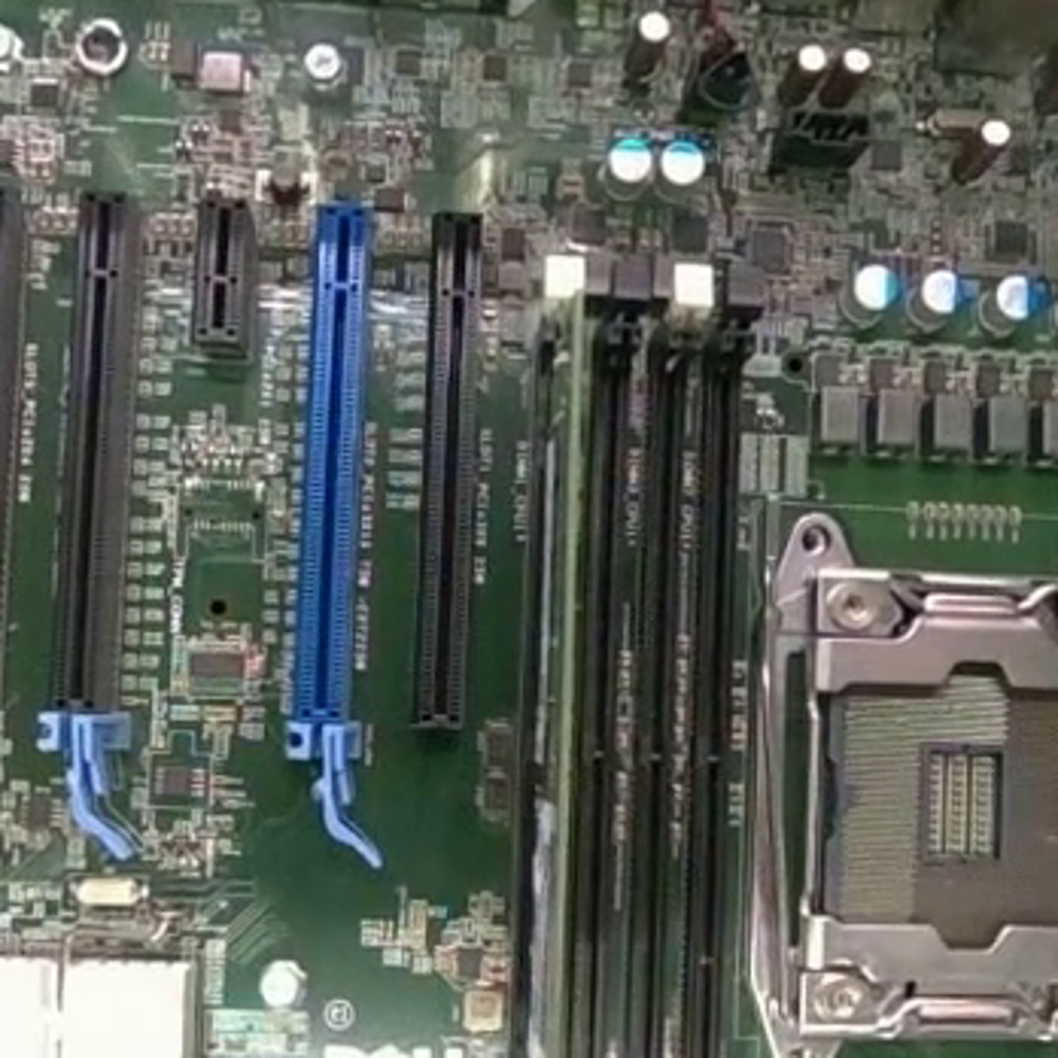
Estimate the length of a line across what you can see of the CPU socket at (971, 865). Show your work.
Actual size ≈ 8.3 cm
Endpoints: (970, 1037), (975, 577)
Size in pixels = √((975 - 970)² + (1037 - 577)²) = 460 px
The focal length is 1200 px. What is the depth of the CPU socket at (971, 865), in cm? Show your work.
Distance = focal length · actual size / size in pixels = 1200 · 8.3 / 460 = 21.7 cm
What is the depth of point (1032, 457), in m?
0.22
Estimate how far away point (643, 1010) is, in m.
0.21
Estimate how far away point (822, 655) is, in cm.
21.4
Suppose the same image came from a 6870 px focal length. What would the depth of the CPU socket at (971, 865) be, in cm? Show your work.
Distance = focal length · actual size / size in pixels = 6870 · 8.3 / 460 = 124.0 cm
